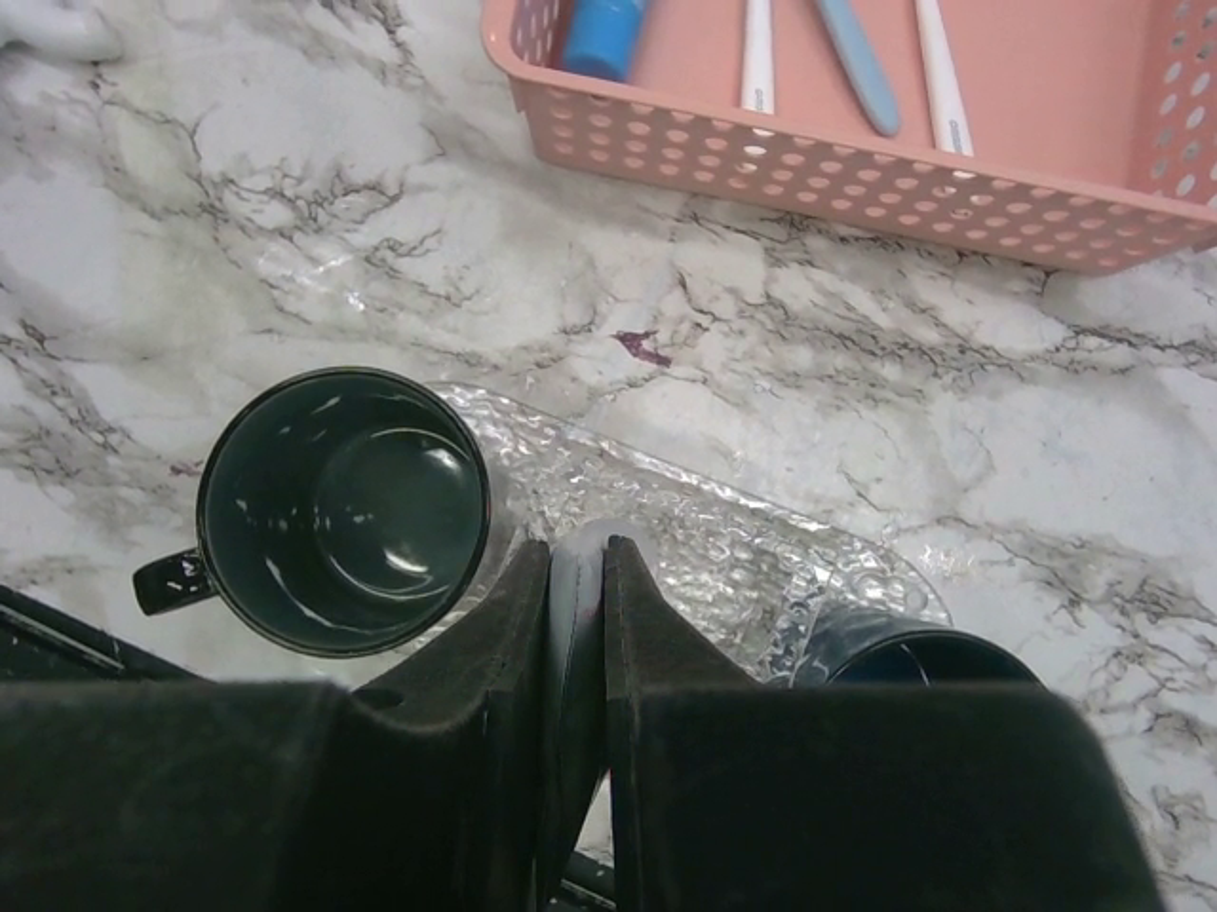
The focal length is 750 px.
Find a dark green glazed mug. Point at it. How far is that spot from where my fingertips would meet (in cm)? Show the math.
Where the fingertips would meet: at (585, 559), depth ≈ 14.9 cm
Dark green glazed mug: at (345, 510), depth ≈ 30.7 cm
Ahead = object depth - fingertip depth = 30.7 - 14.9 = 15.8 cm
Right of the fingertips ≈ -10.5 cm
Down from the fingertips ≈ 0.1 cm
Total distance = √(ahead² + right² + down²) = √(15.8² + (-10.5)² + 0.1²) = 19.0 cm
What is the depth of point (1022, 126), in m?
0.338
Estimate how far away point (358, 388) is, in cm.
24.7
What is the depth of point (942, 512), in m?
0.331
